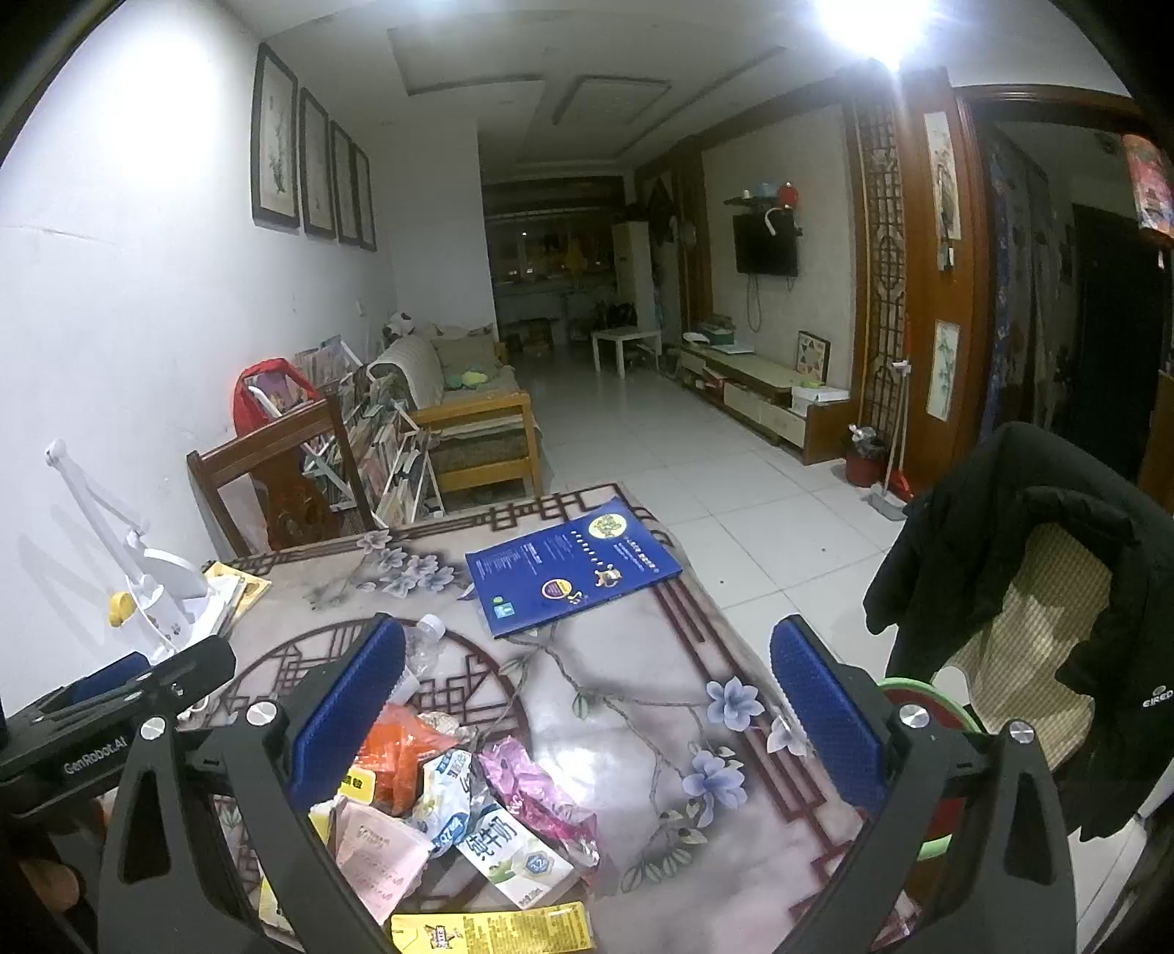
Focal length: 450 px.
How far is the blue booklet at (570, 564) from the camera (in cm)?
62.0
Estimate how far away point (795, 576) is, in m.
1.615
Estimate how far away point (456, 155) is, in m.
2.535
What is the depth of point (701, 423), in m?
3.119
